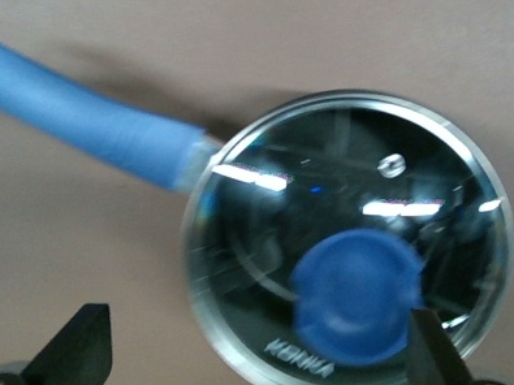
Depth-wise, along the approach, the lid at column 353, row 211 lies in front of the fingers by 0.12 metres.
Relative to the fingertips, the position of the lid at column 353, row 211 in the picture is higher.
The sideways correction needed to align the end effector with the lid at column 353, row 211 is 0.04 metres to the right.
